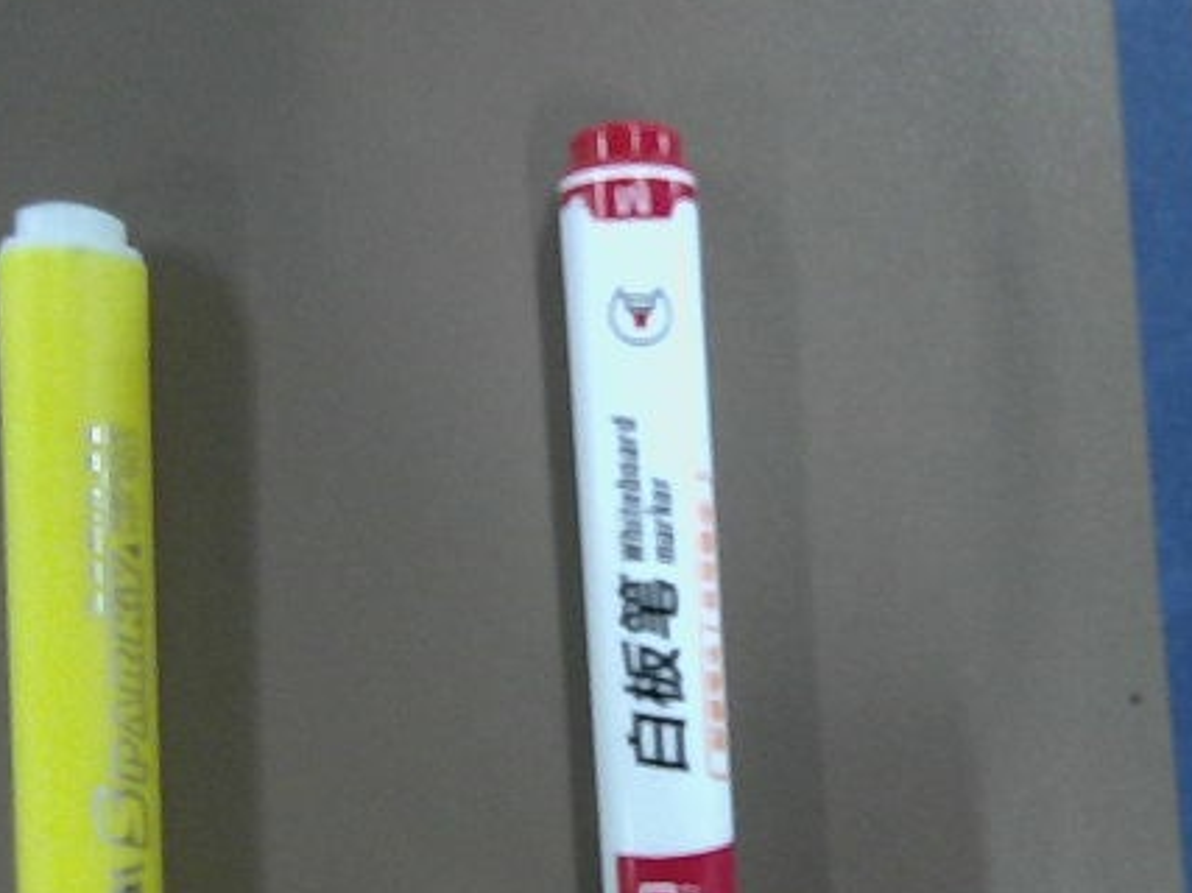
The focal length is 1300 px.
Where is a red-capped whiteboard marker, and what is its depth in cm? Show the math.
Position in the image: (632, 263)
Opposite edges: (591, 662), (722, 654)
Size in pixels = sqrt((722 - 591)^2 + (662 - 654)^2) = 131 px
True size: about 1.5 cm
Depth = focal length * true size / size in pixels = 1300 * 1.5 / 131 = 14.9 cm
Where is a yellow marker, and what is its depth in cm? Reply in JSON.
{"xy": [73, 319], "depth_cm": 14.4}
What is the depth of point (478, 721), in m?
0.157
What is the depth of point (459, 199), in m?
0.156
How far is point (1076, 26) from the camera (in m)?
0.157
